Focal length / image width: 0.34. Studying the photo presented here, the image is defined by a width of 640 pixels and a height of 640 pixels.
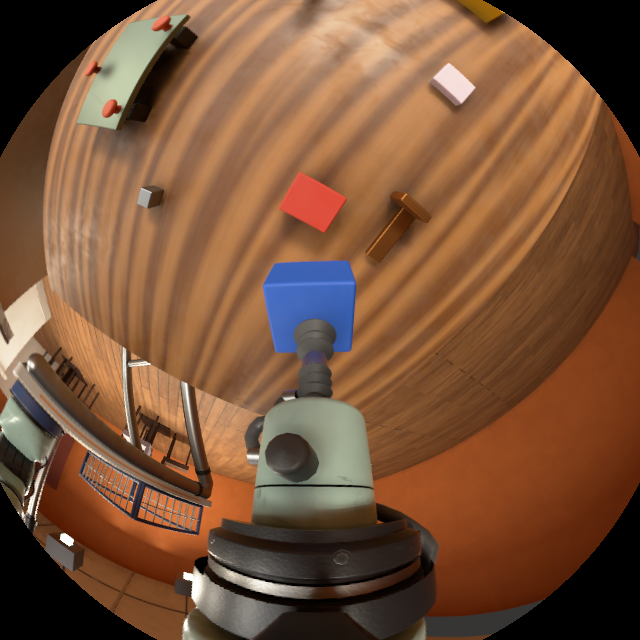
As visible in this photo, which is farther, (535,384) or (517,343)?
(535,384)

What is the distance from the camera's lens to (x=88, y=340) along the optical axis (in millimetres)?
1363

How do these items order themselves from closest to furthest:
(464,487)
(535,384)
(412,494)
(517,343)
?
(517,343) → (535,384) → (464,487) → (412,494)

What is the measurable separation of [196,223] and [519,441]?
154.56 inches

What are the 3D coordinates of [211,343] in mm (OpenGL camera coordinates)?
(-177, -38, -320)

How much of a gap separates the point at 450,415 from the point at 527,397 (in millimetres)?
1638

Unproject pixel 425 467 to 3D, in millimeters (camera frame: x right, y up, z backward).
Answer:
(1950, -2727, -3015)

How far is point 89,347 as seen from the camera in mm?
1427

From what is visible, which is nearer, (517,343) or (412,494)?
(517,343)

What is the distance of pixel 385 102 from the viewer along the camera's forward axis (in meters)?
0.13

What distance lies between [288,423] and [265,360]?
29.2cm

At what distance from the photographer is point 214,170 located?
0.577 feet

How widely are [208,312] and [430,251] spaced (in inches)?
12.22

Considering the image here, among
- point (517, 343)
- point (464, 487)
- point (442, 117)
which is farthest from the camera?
point (464, 487)

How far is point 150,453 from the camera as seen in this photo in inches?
71.25

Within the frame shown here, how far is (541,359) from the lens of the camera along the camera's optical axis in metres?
1.54

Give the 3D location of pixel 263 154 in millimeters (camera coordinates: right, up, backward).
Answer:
(-58, 169, -171)

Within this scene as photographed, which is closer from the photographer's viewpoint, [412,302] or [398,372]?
[412,302]

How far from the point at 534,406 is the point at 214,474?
6.54 meters

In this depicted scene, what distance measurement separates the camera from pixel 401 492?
3070mm

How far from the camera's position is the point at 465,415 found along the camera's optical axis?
2.05 meters

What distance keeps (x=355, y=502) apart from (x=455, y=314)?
32.0 cm

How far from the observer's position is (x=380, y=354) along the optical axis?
13.11 inches
